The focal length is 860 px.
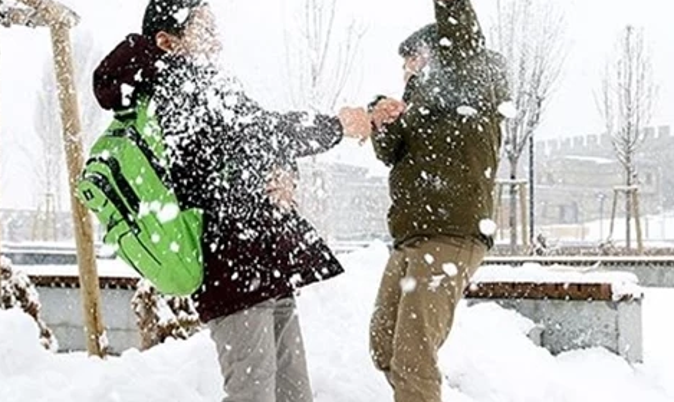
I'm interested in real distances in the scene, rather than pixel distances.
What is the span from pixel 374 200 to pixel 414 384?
33576mm

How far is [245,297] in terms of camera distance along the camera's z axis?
2.54 meters

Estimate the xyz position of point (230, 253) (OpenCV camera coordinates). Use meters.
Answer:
(-0.32, 0.16, 2.57)

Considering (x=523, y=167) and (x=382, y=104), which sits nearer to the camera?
(x=382, y=104)

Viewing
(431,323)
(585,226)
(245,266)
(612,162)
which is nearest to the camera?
(245,266)

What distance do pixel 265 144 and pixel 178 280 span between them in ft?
1.63

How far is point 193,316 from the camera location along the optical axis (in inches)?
228

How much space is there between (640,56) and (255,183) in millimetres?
23713

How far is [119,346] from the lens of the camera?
6815 mm

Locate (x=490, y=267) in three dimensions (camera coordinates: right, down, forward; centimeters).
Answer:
(127, 55, 715)

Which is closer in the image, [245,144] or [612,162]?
[245,144]

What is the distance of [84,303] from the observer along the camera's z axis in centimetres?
436

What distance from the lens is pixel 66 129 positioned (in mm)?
4345

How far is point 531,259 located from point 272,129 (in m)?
13.5

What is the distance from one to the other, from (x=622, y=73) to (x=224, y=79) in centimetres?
2344

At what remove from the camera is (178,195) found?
257 cm

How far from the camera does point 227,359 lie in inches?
100.0

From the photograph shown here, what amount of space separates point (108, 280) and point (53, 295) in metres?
0.59

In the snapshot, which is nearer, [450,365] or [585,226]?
[450,365]

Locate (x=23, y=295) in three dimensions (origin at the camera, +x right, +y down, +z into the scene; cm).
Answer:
(-209, 63, 569)

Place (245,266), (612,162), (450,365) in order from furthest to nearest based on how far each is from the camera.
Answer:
(612,162)
(450,365)
(245,266)

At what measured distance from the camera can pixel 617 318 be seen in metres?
5.45

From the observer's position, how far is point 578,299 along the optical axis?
5552 millimetres
